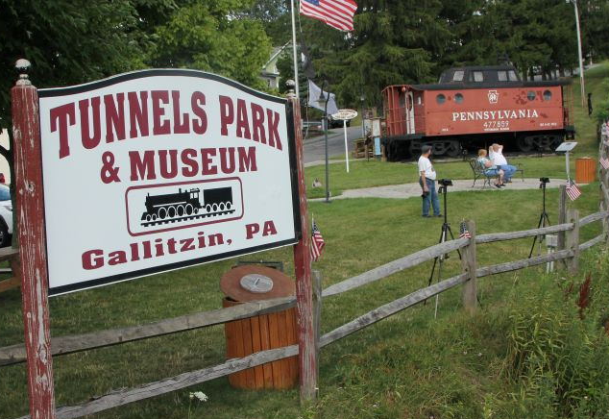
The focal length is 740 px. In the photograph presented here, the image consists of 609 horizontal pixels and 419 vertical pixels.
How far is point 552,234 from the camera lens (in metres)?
10.3

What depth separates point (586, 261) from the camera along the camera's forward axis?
10444 mm

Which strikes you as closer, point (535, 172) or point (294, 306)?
point (294, 306)

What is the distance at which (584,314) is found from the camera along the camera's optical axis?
23.8ft

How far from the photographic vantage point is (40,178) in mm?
3645

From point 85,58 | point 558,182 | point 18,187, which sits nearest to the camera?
point 18,187

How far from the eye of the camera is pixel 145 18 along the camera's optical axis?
1414 cm

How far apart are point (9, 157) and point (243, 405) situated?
655cm

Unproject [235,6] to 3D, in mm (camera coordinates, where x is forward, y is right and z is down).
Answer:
(20940, -1974, -5835)

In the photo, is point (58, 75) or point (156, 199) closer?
point (156, 199)

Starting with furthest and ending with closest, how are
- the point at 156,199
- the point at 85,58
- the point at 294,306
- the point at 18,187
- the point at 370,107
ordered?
the point at 370,107
the point at 85,58
the point at 294,306
the point at 156,199
the point at 18,187

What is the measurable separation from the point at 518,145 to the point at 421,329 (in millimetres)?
24934

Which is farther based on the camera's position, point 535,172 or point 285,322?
point 535,172

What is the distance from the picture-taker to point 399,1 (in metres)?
43.4

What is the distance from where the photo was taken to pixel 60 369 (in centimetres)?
677

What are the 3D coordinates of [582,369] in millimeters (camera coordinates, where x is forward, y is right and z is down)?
(6503, 2416, 1389)

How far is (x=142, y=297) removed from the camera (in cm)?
985

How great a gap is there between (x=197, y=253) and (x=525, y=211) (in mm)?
11715

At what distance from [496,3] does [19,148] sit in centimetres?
5361

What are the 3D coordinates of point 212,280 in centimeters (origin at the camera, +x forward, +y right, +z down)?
(1064, -133, 102)

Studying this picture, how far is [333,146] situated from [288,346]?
125ft

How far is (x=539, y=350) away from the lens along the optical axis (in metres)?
6.54

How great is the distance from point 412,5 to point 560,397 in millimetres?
39979
